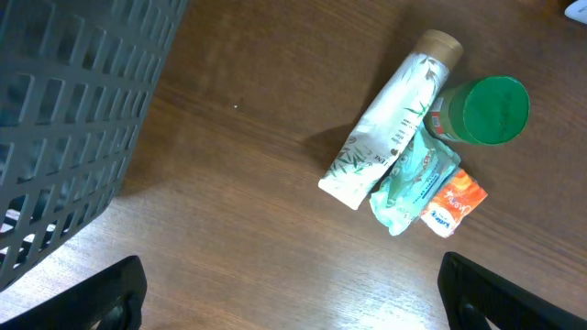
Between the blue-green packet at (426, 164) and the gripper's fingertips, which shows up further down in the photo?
the gripper's fingertips
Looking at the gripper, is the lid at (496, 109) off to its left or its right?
right
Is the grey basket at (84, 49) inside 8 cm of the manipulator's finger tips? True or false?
false
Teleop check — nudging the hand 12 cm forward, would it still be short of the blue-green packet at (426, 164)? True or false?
true
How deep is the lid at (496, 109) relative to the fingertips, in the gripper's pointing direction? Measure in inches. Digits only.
8.1
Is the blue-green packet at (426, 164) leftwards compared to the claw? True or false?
false
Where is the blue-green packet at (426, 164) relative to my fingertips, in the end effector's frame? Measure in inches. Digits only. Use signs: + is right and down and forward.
(5.8, 2.8, 8.9)
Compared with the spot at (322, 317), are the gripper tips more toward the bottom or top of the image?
top
